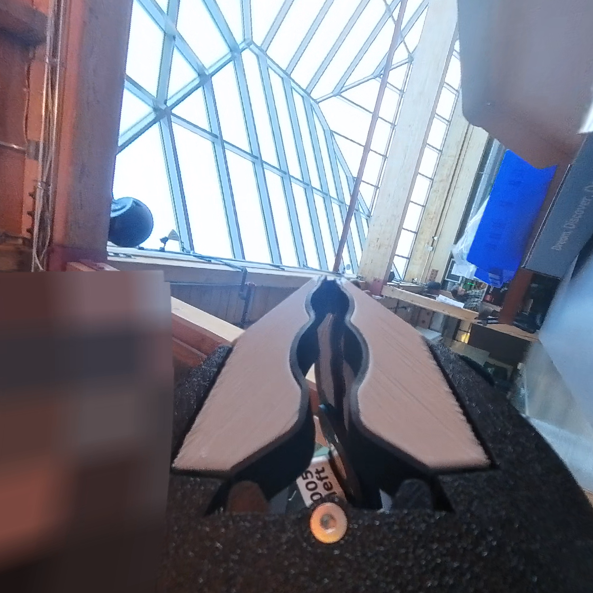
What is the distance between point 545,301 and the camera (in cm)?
61.5

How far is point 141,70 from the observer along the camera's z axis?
159.91 inches

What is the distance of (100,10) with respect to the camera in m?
1.83

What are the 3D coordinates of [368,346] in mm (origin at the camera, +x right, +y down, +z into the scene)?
(22, 15, 92)

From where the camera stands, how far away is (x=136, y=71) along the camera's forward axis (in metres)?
4.00

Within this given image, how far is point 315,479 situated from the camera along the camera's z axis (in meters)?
0.22

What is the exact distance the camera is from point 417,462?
6.0cm

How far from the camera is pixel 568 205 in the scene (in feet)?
1.17

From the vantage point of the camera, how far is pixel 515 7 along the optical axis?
48.6 centimetres

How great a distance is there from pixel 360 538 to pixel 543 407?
4416mm

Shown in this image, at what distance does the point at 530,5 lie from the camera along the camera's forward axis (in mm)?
463

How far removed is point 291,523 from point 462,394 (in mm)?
50

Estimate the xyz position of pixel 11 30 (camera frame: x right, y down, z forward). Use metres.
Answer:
(-1.482, -1.392, 2.015)

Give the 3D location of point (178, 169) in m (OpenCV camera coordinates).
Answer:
(-1.384, -1.519, 4.302)
